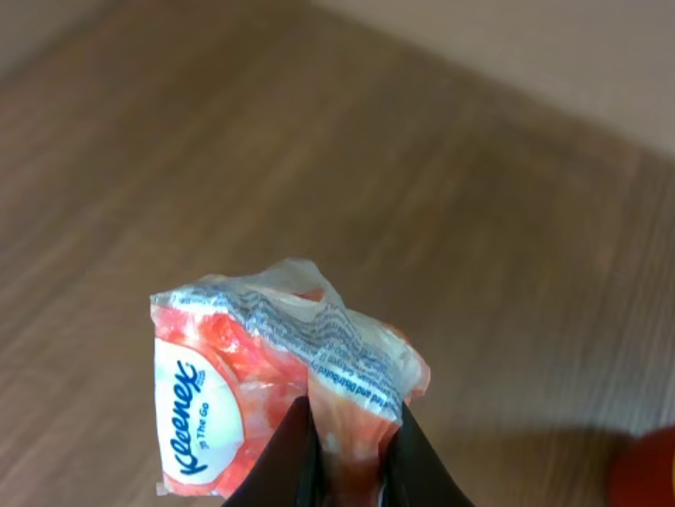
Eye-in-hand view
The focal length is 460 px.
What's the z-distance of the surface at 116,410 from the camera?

Close to 214 millimetres.

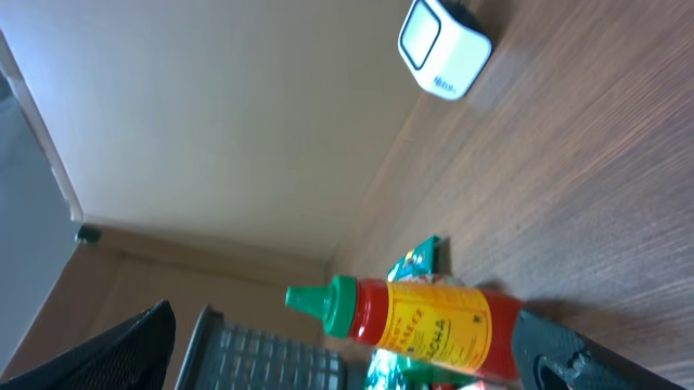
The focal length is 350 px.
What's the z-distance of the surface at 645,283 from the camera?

Close to 188 millimetres.

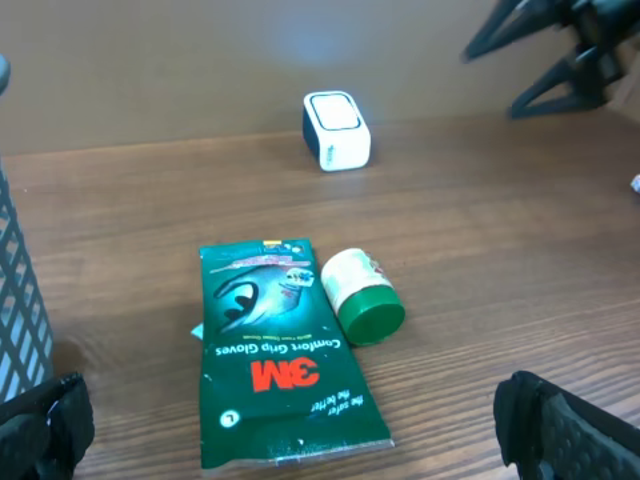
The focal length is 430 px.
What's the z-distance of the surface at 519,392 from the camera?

Close to 93 millimetres.

